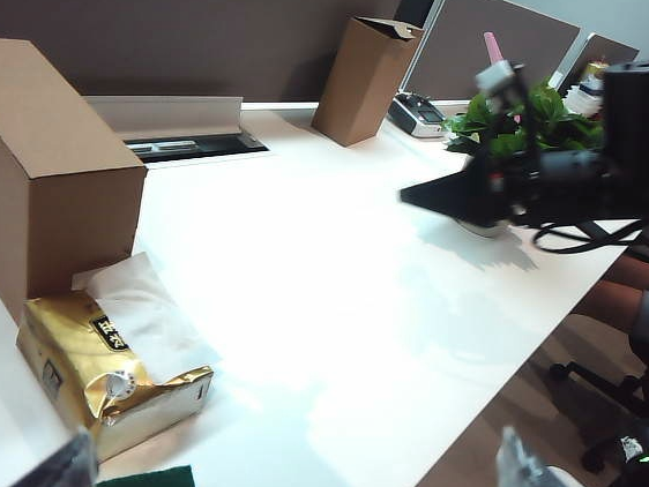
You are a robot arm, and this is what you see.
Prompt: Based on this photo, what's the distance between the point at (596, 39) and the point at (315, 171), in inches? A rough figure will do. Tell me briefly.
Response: Close to 88 in.

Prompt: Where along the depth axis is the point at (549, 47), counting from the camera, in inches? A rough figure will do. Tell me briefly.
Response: 79 in.

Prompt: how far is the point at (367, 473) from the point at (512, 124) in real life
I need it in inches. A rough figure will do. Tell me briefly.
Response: 26 in or so.

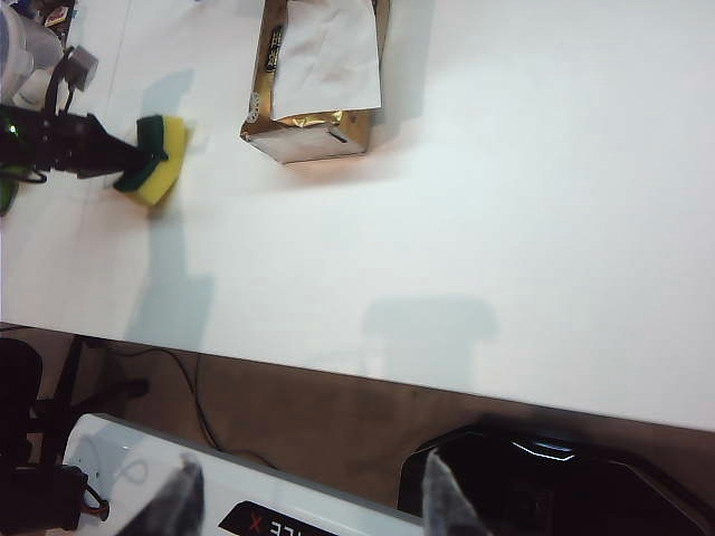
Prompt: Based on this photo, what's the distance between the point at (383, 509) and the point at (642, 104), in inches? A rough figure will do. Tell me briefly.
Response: Close to 12 in.

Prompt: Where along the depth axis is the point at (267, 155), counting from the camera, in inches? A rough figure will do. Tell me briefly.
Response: 19 in.

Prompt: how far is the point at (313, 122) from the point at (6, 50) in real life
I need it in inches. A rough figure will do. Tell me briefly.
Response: 25 in or so.

